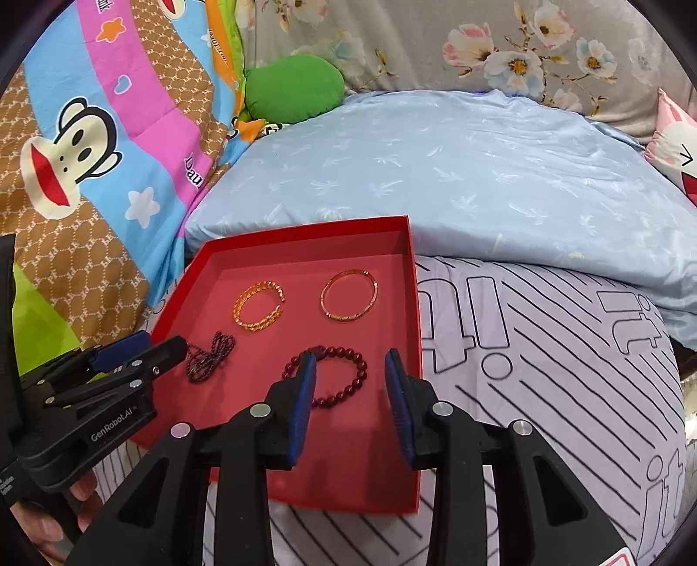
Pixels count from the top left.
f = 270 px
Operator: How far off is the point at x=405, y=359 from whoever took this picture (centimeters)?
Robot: Approx. 20.3 centimeters.
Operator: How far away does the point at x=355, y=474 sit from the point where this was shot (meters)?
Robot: Approx. 0.151 meters.
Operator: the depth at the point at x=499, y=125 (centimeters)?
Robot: Approx. 47.0 centimeters.
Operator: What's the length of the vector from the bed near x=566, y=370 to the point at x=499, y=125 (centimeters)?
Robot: Approx. 57.9 centimeters.
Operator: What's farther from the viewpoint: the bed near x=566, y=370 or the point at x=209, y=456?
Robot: The bed near x=566, y=370.
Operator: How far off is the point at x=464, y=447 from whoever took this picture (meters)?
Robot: Approx. 0.060 meters.
